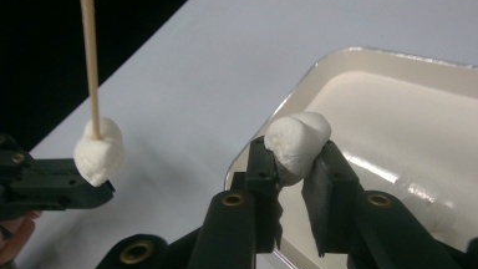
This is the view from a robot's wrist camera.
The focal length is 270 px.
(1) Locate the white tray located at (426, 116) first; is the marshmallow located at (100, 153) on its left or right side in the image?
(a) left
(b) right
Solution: a
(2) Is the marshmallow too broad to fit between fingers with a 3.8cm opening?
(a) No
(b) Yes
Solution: a
